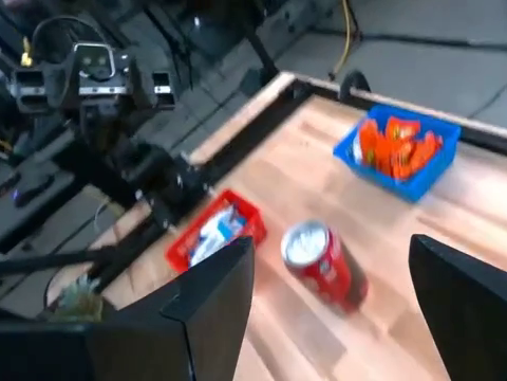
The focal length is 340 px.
> Does the red can lie closer than 54 cm to the tips of the claw? True or false?
true
